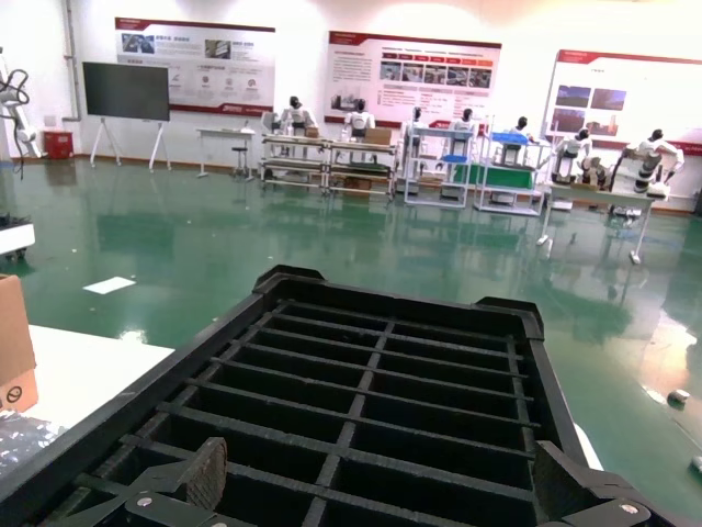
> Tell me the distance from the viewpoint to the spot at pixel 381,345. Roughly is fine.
47 centimeters
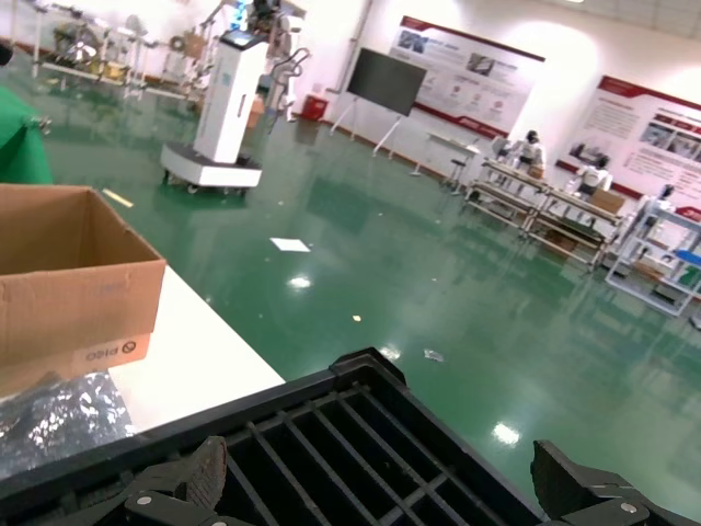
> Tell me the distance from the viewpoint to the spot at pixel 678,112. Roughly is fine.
560 centimeters
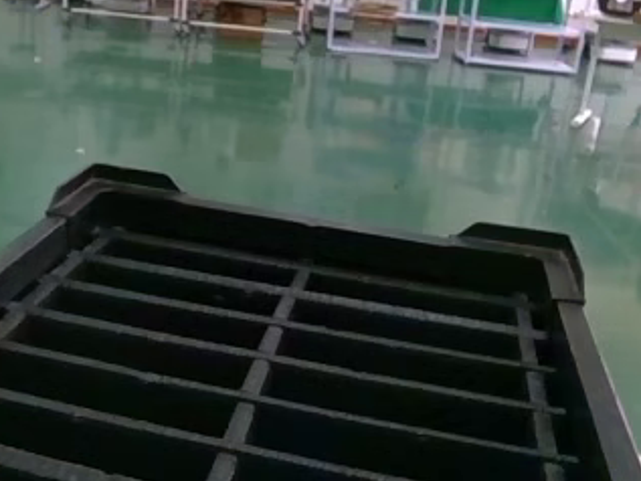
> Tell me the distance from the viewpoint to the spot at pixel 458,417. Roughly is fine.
41 centimeters
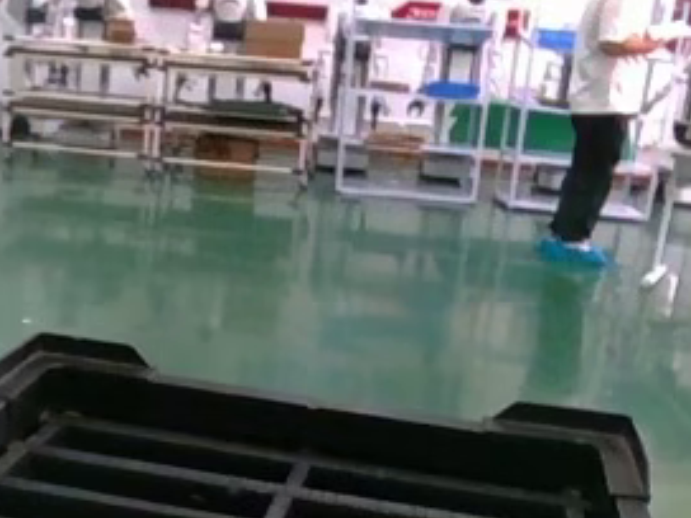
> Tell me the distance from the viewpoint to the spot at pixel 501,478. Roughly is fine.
53 centimeters
